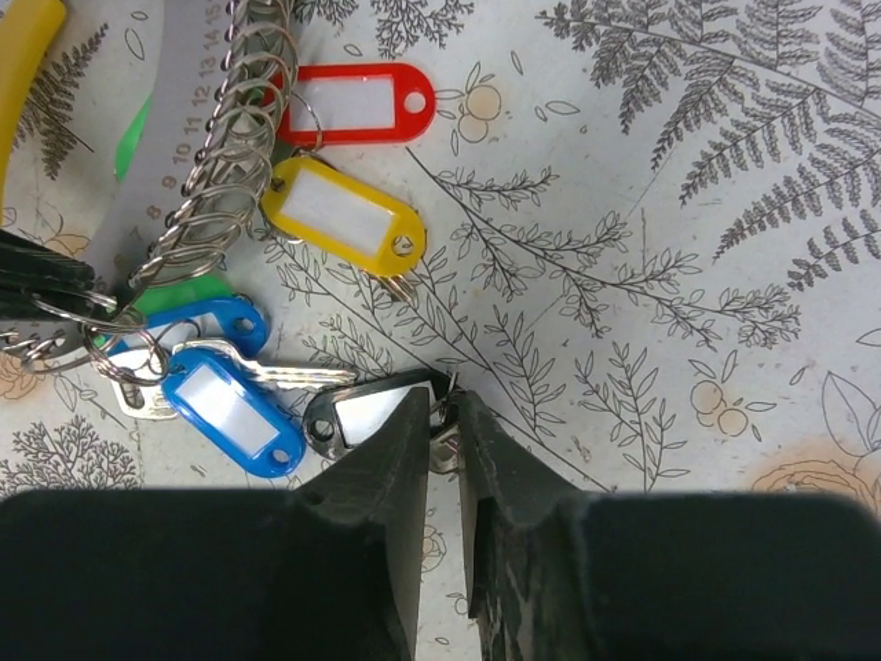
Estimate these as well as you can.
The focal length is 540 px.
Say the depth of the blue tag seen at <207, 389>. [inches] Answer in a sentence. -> The range from the camera to the blue tag seen at <207, 389> is 6.2 inches.
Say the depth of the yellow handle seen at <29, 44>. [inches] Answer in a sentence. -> The range from the camera to the yellow handle seen at <29, 44> is 5.9 inches.
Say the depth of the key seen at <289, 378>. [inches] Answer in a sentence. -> The range from the camera to the key seen at <289, 378> is 6.4 inches.
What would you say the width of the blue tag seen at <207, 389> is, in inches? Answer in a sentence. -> Measured across, the blue tag seen at <207, 389> comes to 0.8 inches.
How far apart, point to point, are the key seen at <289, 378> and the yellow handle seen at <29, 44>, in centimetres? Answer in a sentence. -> Measured in 3D, the distance from the key seen at <289, 378> to the yellow handle seen at <29, 44> is 11.8 centimetres.
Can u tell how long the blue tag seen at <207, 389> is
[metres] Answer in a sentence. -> Lengthwise, the blue tag seen at <207, 389> comes in at around 0.048 metres.
